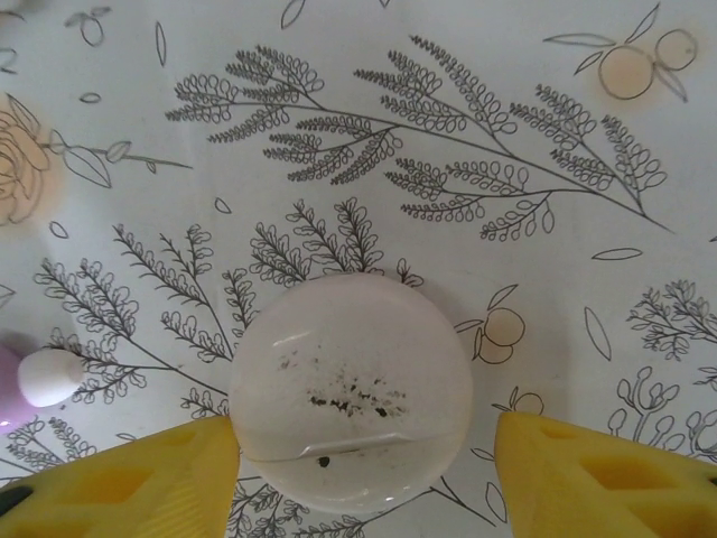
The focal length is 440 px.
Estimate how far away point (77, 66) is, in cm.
9.3
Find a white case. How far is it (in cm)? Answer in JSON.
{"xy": [351, 391], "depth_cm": 8.2}
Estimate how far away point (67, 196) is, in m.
0.096
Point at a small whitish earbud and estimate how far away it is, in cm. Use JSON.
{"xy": [49, 377], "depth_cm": 9.4}
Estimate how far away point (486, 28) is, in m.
0.091
